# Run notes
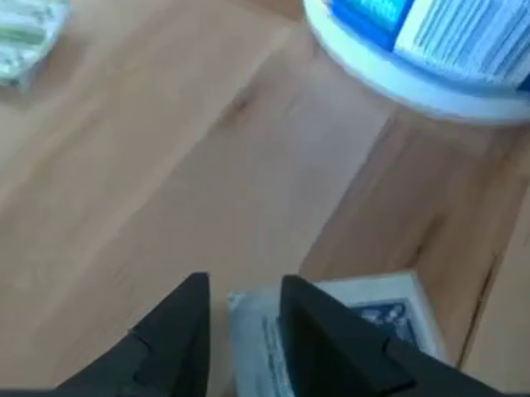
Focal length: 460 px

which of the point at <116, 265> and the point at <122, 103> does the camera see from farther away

My answer is the point at <122, 103>.

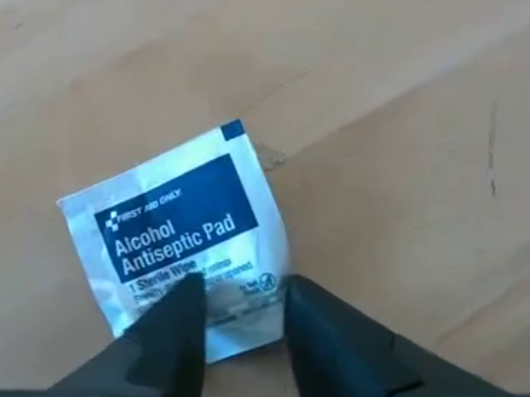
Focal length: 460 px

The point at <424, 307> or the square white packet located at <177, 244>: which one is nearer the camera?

The square white packet located at <177, 244> sits closer.

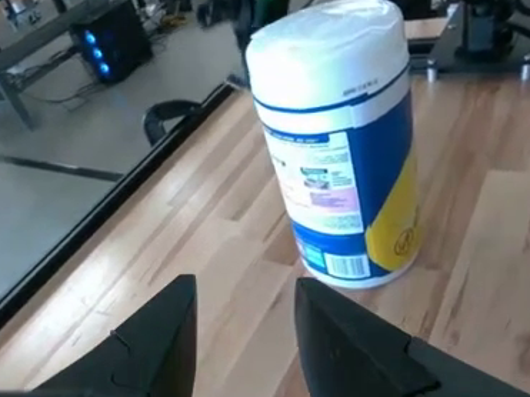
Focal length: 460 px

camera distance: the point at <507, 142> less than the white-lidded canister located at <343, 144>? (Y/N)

N

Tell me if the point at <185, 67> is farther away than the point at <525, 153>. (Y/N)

Y

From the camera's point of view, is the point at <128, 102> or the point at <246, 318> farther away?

The point at <128, 102> is deeper.

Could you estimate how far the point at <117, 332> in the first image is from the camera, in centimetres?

It's roughly 10.6 cm from the lens.

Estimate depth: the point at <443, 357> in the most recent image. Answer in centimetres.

Its depth is about 7.2 cm.

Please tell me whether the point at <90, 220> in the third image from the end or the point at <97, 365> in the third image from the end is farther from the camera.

The point at <90, 220> in the third image from the end is deeper.

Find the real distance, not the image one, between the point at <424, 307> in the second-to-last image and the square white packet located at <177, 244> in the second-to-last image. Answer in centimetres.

roughly 7.2 cm

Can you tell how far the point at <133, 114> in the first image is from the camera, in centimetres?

I'd estimate 14.3 cm.

